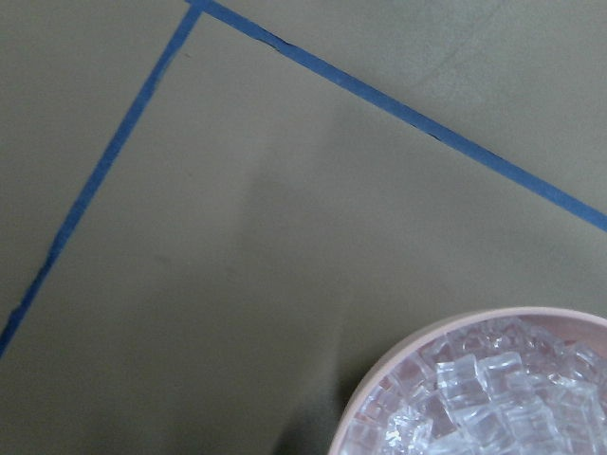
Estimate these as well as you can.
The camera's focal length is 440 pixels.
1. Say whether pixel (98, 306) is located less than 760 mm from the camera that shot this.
Yep
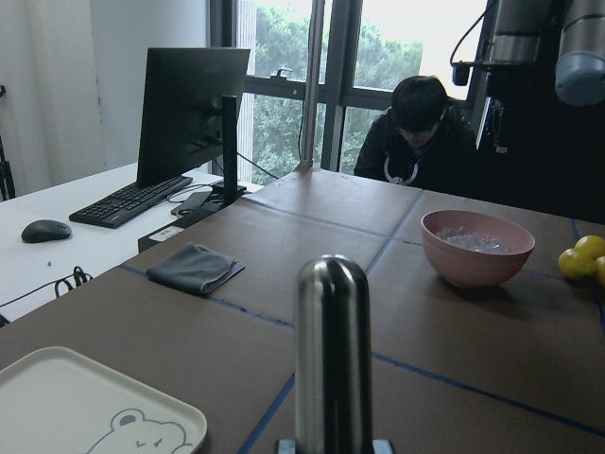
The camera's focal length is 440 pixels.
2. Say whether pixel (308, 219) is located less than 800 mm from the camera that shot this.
Nope
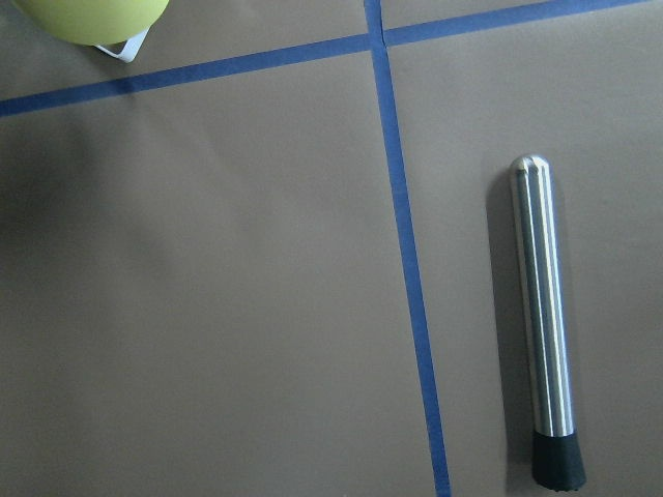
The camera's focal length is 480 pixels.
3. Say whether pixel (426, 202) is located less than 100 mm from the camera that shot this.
Nope
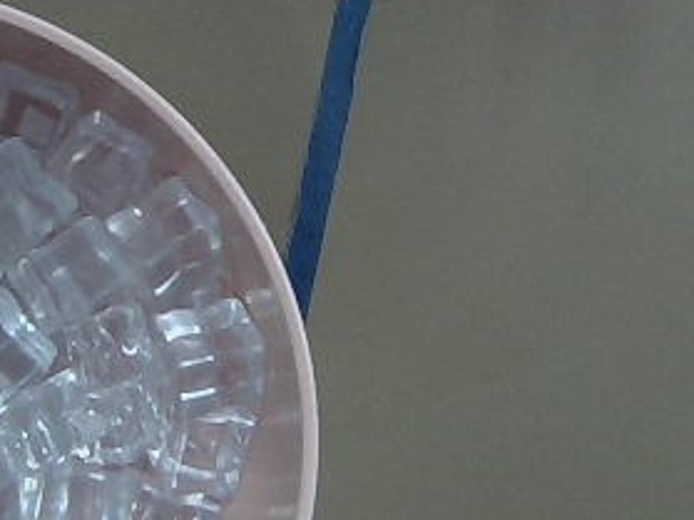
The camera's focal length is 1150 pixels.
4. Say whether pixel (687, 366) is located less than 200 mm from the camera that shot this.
Nope
